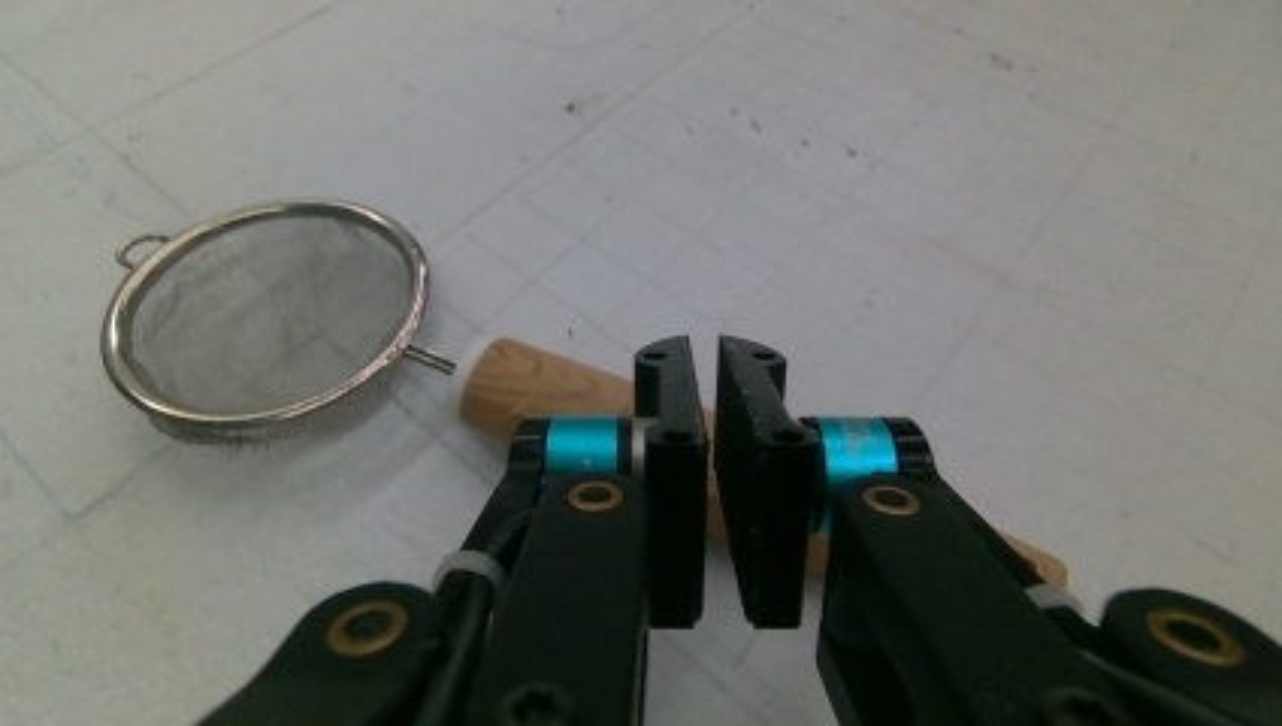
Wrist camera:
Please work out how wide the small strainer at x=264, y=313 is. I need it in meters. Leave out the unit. 0.074
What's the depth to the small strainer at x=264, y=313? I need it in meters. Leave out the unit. 0.167
